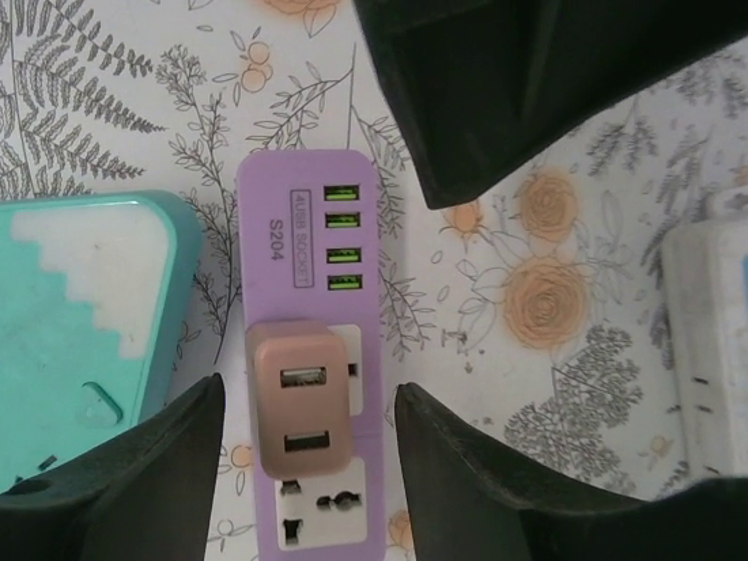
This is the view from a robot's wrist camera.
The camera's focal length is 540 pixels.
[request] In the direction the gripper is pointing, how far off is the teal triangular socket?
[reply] 2.2 centimeters
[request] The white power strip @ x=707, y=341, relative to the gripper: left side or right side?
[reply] right
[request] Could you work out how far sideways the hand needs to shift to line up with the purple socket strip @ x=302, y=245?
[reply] left by 0.3 centimeters
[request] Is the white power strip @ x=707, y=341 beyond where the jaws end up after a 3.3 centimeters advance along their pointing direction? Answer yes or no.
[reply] yes
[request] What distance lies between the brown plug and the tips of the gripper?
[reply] 0.6 centimeters
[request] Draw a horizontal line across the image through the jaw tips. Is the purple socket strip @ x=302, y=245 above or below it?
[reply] above
